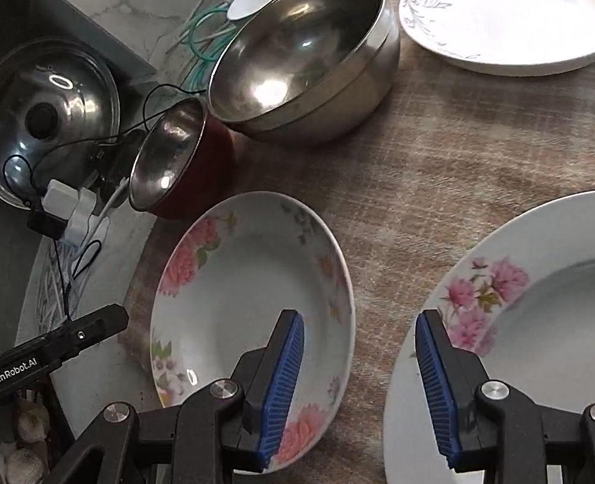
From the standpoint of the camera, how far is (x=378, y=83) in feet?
0.662

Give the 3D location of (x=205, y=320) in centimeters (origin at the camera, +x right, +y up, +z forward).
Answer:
(-7.1, -5.9, 26.9)

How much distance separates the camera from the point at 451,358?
86 millimetres

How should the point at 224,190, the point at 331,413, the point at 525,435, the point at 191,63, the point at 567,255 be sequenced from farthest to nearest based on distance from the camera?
the point at 191,63 → the point at 224,190 → the point at 331,413 → the point at 567,255 → the point at 525,435

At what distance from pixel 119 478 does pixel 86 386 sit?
494mm

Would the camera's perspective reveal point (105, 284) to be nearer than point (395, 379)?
No

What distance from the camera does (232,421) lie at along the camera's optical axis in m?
0.076

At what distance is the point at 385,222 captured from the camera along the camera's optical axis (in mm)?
216

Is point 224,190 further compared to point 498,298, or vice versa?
point 224,190

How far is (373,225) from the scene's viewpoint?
220mm

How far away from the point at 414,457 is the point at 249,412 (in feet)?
0.348

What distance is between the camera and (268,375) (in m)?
0.087

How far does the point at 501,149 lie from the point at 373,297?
0.114 m

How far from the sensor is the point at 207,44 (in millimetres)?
522

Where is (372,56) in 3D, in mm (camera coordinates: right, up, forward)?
(39, 103, 182)

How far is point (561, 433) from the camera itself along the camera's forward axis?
0.057 metres

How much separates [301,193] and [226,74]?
0.112 meters

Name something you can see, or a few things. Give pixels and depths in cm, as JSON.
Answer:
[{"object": "white plate", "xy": [517, 2], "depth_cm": 20.3}]
